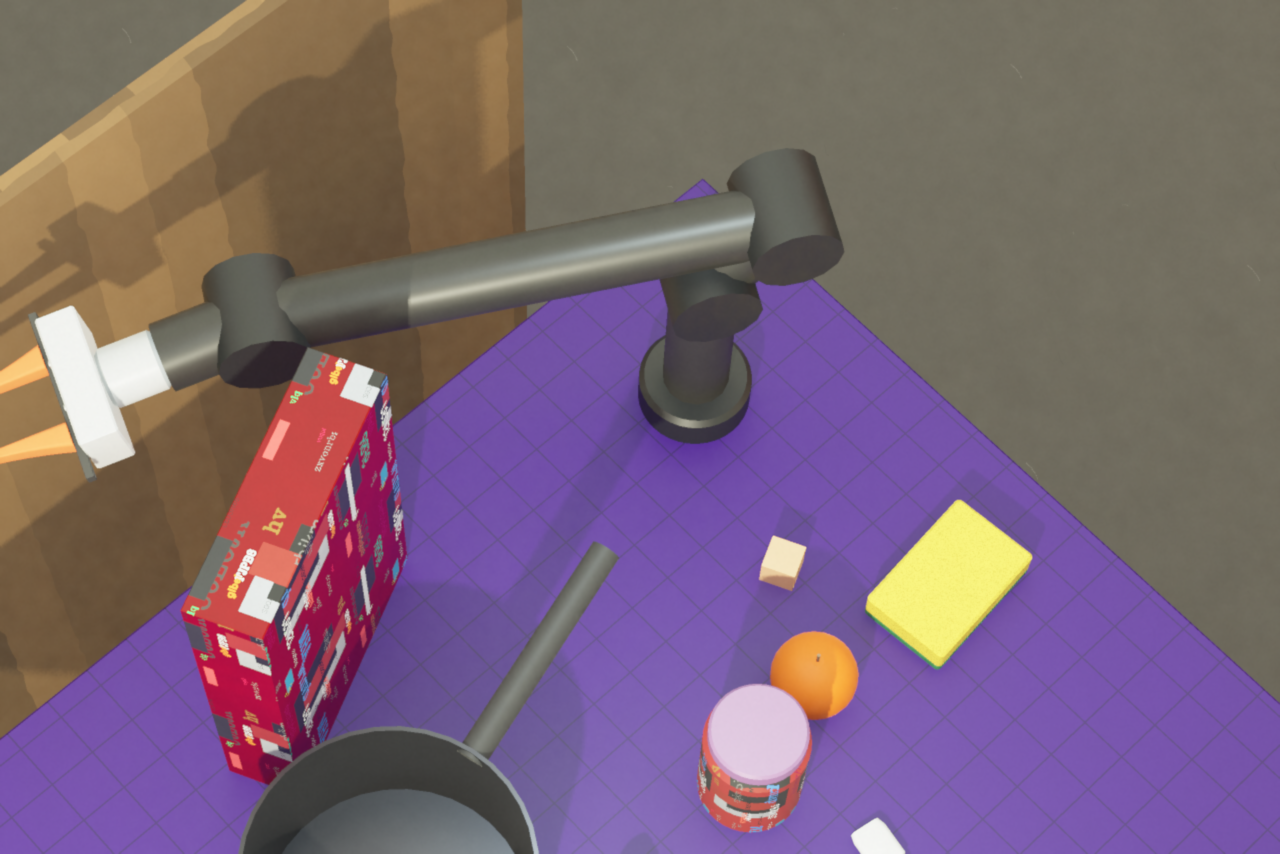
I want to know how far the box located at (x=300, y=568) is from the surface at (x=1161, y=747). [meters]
0.7 meters.
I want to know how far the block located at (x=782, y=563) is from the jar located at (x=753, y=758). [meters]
0.2 meters.
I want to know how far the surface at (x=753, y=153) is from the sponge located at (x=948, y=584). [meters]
1.1 meters.
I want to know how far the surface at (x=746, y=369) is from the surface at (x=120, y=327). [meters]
0.5 meters.
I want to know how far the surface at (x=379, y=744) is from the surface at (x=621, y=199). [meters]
1.2 meters.
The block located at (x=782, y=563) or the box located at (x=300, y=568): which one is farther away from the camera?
The block.
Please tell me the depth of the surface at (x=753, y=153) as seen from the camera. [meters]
3.1 meters.
